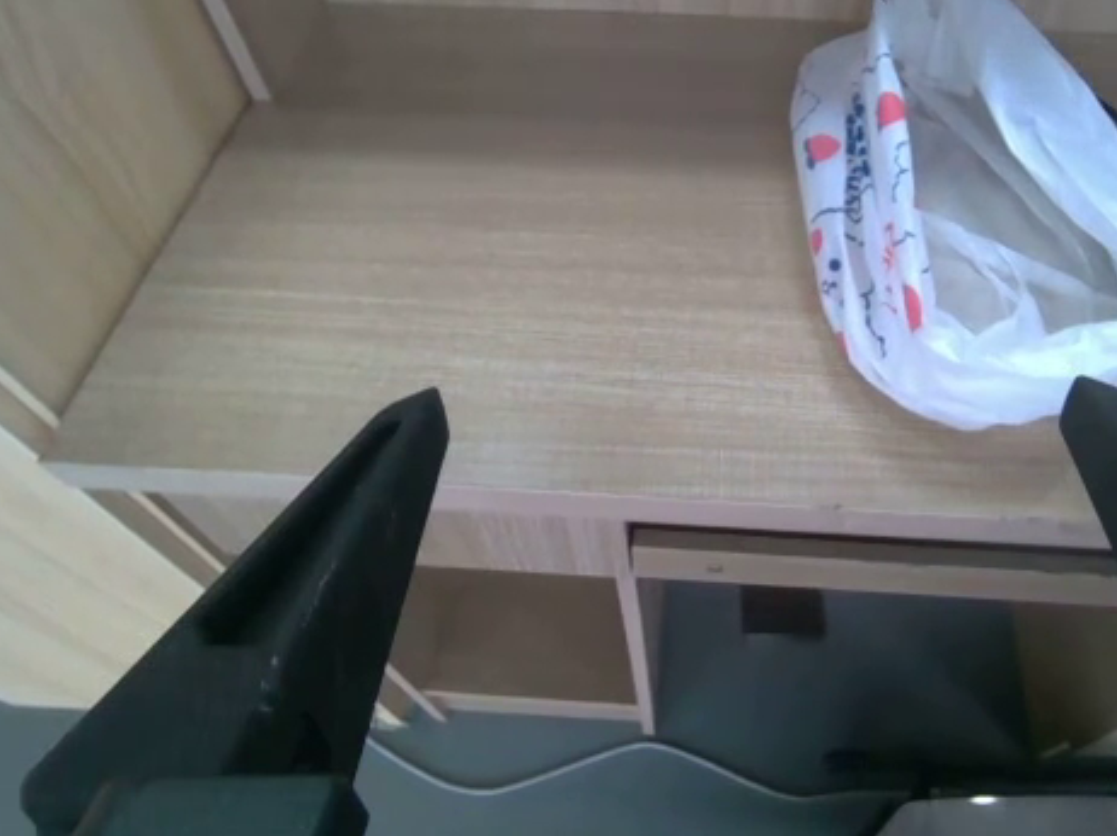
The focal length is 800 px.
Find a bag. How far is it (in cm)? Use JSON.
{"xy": [968, 237], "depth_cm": 49.6}
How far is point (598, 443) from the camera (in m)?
0.42
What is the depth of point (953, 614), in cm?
107.5
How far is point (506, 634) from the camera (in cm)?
92.9
